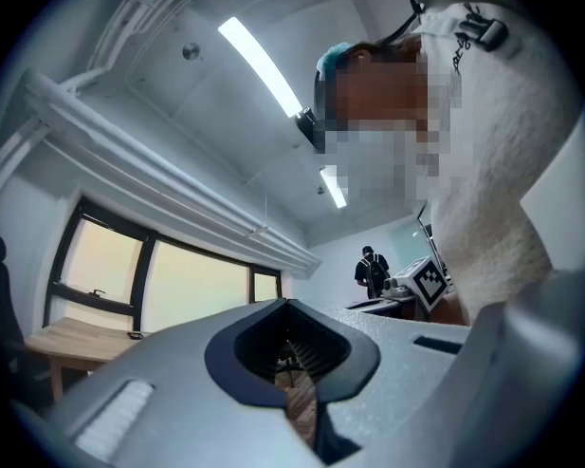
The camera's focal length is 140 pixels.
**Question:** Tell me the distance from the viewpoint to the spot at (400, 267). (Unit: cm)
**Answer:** Close to 263.8 cm.

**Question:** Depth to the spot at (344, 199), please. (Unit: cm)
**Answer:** It's roughly 274.0 cm from the lens.

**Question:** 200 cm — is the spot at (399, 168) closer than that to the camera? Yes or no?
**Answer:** no

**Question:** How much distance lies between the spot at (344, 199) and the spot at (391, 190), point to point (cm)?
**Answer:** It's about 165.4 cm.

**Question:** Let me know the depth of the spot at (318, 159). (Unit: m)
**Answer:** That's 2.422 m.

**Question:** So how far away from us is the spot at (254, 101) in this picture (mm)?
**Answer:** Close to 1439 mm.

